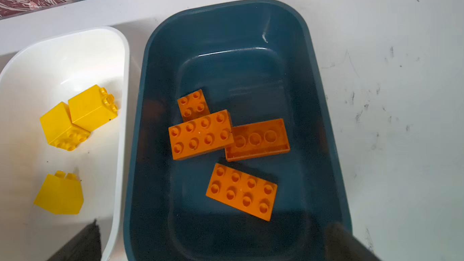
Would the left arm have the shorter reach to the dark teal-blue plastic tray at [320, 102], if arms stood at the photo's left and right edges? no
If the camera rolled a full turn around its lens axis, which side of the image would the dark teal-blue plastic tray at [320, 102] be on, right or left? right
